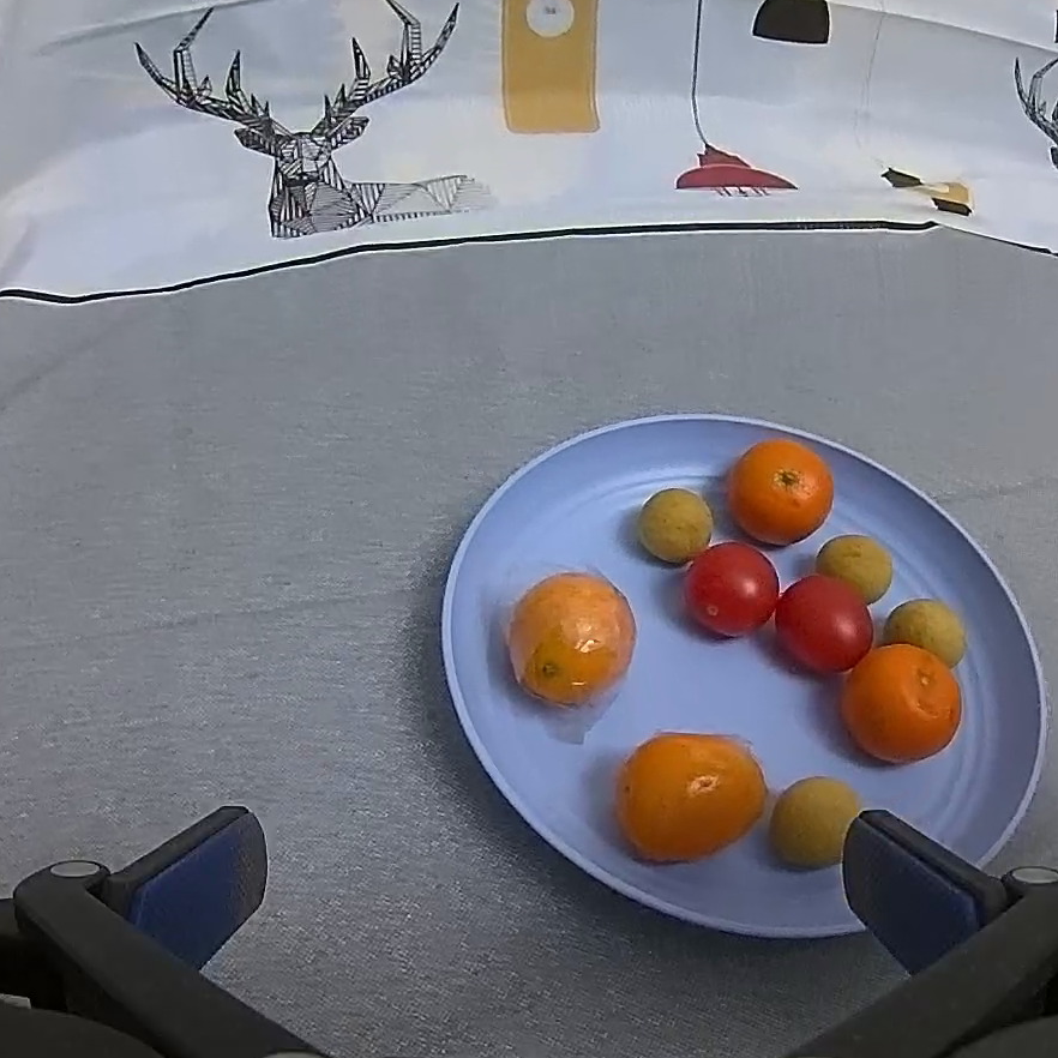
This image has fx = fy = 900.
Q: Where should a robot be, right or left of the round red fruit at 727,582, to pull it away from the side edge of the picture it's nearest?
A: Left
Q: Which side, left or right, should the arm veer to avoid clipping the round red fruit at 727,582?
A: Left
